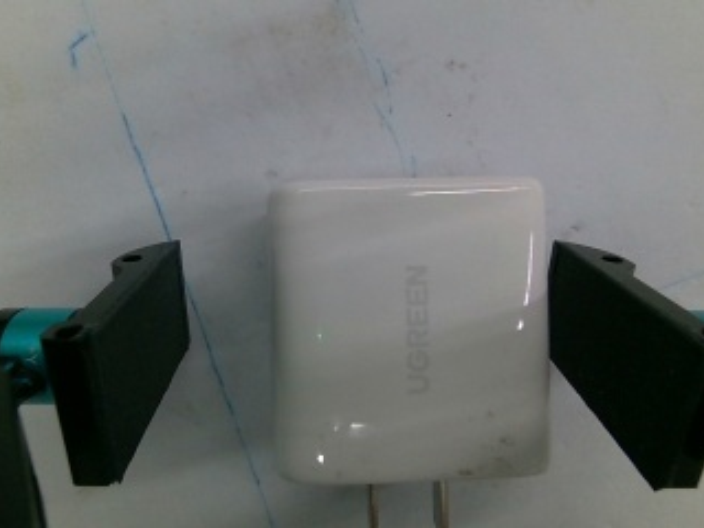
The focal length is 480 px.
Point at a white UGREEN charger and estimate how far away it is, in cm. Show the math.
Pixel: (410, 262)
Edge pixels: (407, 178), (414, 480)
Apparent size = sqrt((414 - 407)^2 + (480 - 178)^2) = 302 px
True size: about 4.9 cm
Distance from the camera = focal length * true size / apparent size = 480 * 4.9 / 302 = 7.8 cm
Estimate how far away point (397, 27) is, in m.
0.10
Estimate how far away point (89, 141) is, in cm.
10.1
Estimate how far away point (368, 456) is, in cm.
7.7
